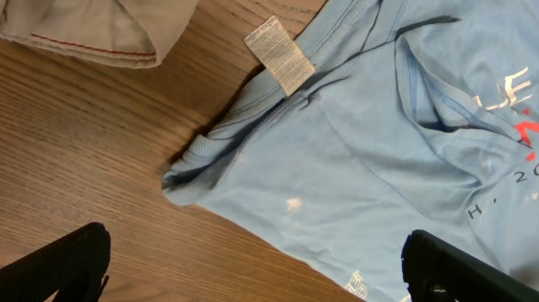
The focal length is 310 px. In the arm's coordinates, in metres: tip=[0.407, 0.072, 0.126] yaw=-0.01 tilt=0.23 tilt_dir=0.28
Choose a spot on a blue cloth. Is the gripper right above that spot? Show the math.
Blue cloth: pixel (409, 144)
Spot straight below the gripper: (215, 107)
Gap right in the image ~ 0.154 m
Gap up in the image ~ -0.037 m
Image right, in the arm's axes = (cos(yaw), sin(yaw)) = (cos(-0.01), sin(-0.01)) = (1.000, -0.010)
Image up, in the arm's axes = (-sin(yaw), cos(yaw)) = (0.010, 1.000)
Move = gap right * image right + gap up * image up = 0.154 * (1.000, -0.010) + (-0.037) * (0.010, 1.000) = (0.154, -0.039) m
New position = tip + move = (0.407, 0.072) + (0.154, -0.039) = (0.561, 0.033) m
Length of the move = sqrt(0.154**2 + (-0.039)**2) = 0.159 m
Lined up (within 0.02 m)? 0.159 >= 0.02, so no
